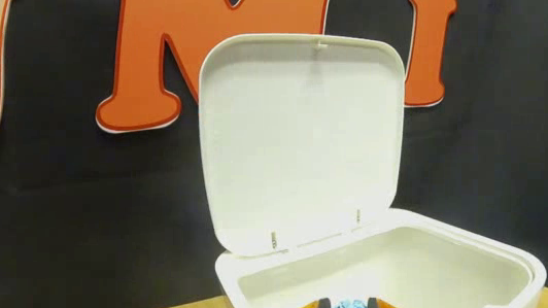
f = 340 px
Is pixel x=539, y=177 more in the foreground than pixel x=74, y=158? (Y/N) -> N.
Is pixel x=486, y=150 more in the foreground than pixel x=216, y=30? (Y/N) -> N.
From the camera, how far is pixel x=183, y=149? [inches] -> Maybe 14.9 in.
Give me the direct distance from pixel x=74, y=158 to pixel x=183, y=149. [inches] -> Roughly 5.3 in in a straight line.
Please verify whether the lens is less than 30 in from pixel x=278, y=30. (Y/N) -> Y.
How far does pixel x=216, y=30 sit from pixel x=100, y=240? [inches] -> About 12.4 in apart.
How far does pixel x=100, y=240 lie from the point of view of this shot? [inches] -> The camera is 14.3 in from pixel x=100, y=240.
